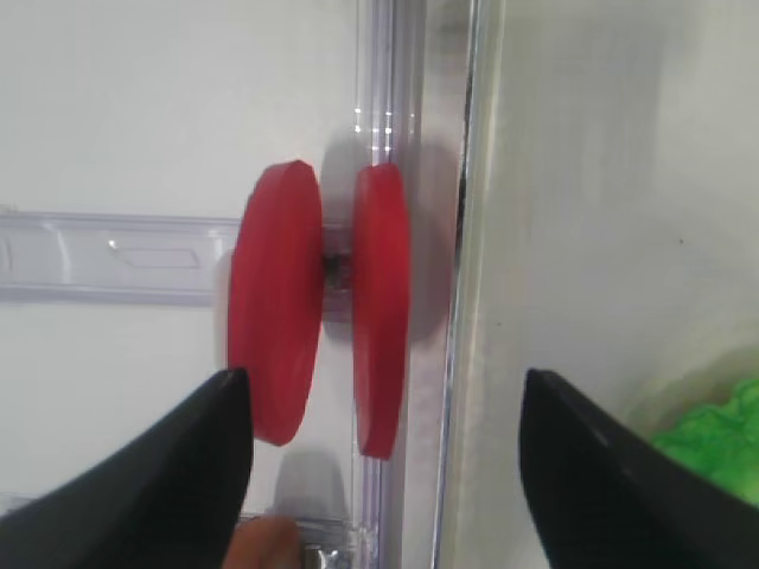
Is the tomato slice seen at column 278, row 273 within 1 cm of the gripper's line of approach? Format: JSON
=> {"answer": false}
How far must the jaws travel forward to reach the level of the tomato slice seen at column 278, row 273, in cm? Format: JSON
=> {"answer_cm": 2.8}
